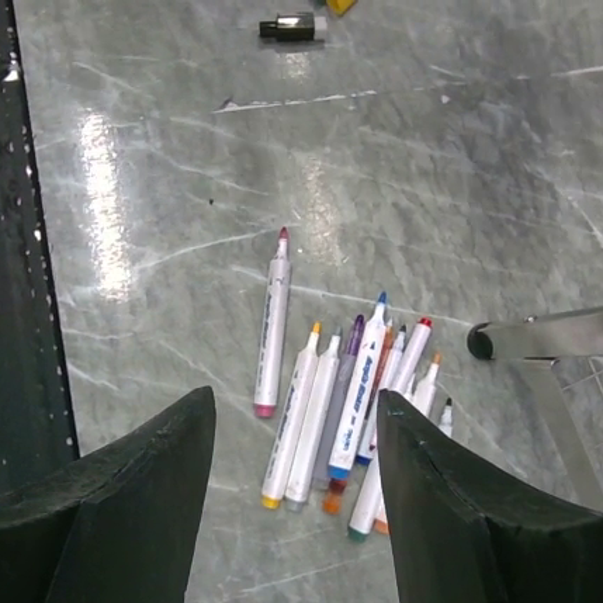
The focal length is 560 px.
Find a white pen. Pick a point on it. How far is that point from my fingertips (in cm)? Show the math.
Where the fingertips would meet: at (292, 403), depth ≈ 14.9 cm
White pen: at (307, 361), depth ≈ 32.7 cm
Forward = object depth − fingertip depth = 32.7 − 14.9 = 17.8 cm
Right of the fingertips ≈ 0.2 cm
Down from the fingertips ≈ -0.2 cm
Distance = √(forward² + right² + down²) = √(17.8² + 0.2² + (-0.2)²) = 17.8 cm
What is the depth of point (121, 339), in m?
0.324
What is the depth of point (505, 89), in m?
0.358
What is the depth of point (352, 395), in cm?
32.0
